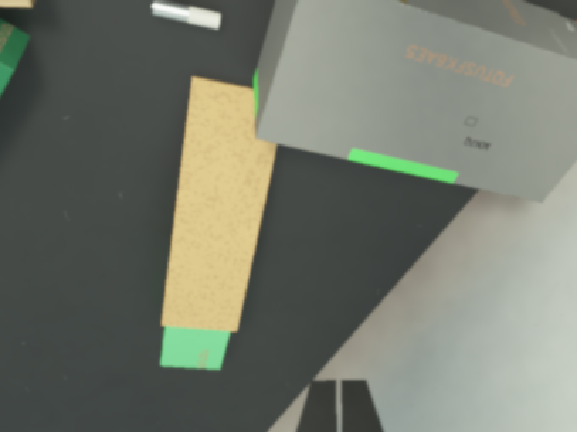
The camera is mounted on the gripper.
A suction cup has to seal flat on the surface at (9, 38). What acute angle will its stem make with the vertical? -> Roughly 90°.
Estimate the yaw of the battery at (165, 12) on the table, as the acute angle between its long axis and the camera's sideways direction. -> Roughly 13°.
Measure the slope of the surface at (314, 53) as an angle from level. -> Roughly 0°.
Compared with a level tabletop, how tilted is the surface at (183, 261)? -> Roughly 15°.
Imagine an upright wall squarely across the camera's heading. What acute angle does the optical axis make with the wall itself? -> Roughly 44°.
